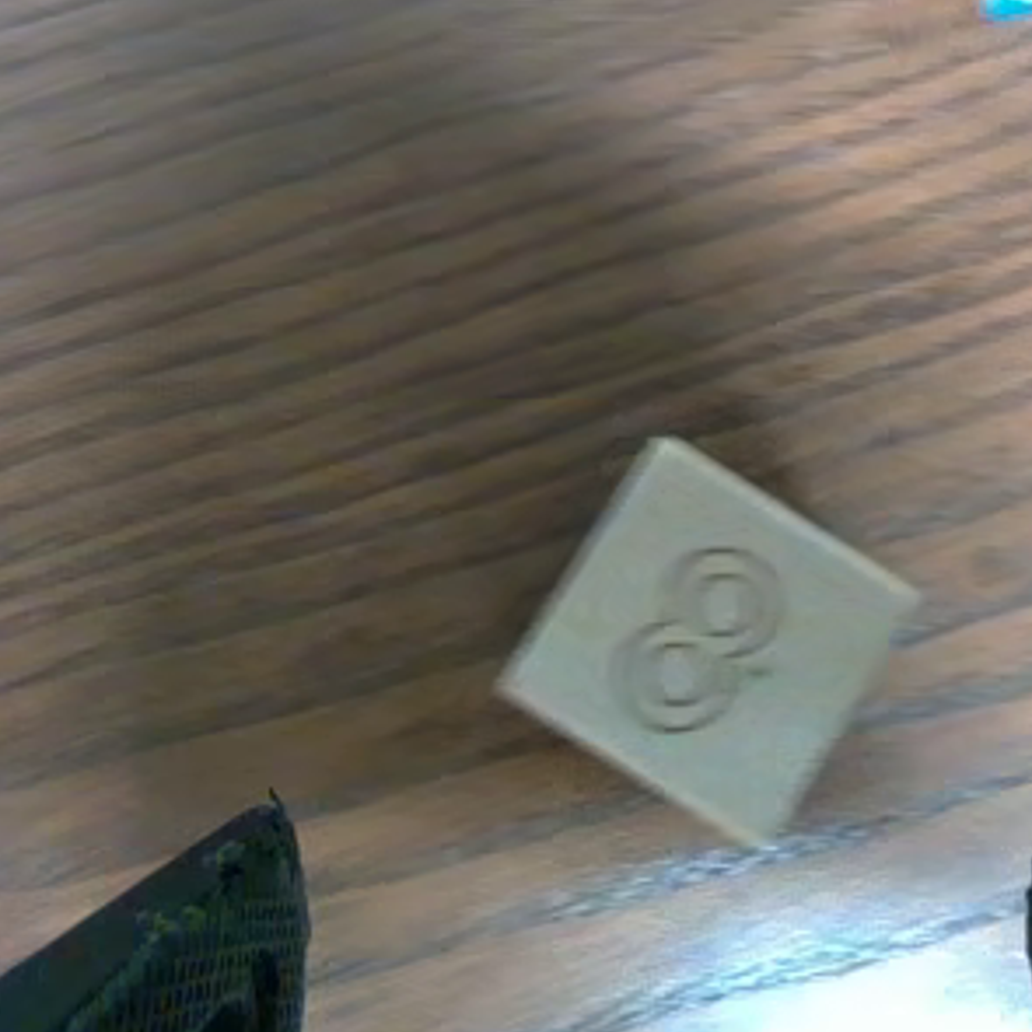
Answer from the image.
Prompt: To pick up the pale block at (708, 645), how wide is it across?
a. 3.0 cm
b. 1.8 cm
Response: a

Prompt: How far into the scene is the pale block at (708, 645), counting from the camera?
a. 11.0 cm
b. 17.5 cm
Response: a

